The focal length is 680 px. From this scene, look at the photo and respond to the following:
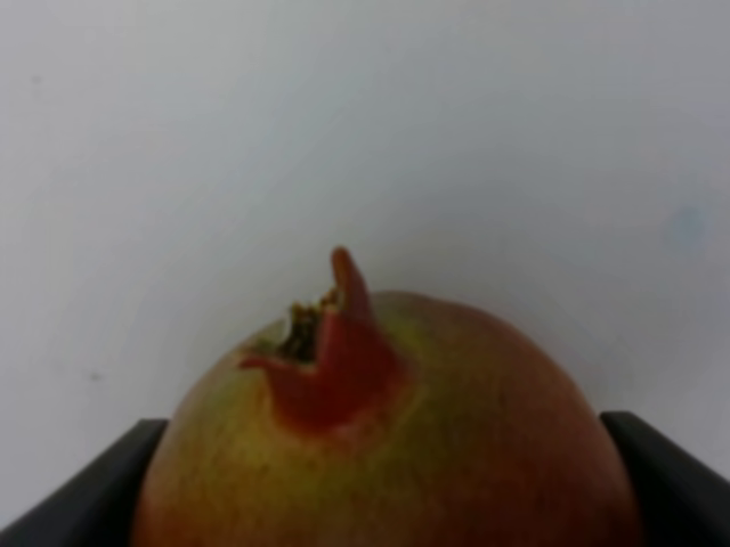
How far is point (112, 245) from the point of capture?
12.4 centimetres

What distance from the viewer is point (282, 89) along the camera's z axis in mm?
115

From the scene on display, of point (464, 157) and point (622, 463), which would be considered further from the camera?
point (464, 157)

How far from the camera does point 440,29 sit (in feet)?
0.370

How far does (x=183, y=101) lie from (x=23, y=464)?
0.270 feet

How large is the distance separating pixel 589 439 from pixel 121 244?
0.277 feet

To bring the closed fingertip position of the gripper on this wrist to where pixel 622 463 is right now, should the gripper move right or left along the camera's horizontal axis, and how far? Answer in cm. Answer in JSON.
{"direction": "right", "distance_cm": 3.2}

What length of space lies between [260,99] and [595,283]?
72 mm

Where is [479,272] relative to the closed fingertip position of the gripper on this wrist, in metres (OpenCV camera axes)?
(0.017, -0.032, 0.011)

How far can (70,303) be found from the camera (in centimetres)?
12.8

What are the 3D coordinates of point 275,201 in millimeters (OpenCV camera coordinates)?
(-16, -14, 122)

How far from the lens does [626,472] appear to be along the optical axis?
0.097 metres

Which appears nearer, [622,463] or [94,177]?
[622,463]

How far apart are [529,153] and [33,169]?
0.085 metres

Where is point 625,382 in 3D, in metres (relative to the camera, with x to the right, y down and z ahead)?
(0.054, 0.022, 0.144)

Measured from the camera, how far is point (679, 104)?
0.397 ft

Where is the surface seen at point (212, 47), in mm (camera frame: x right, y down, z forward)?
(-24, -37, 111)

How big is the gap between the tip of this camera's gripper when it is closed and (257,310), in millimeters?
37

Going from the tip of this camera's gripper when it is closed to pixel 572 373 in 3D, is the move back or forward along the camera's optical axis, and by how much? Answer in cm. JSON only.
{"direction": "forward", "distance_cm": 2.3}

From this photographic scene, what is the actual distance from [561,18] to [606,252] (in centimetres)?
4.4

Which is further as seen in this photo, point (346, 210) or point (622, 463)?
point (346, 210)

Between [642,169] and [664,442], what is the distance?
0.162ft

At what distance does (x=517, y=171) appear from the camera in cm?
12.4

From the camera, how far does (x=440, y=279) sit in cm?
13.1

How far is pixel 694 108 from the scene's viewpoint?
0.398 ft
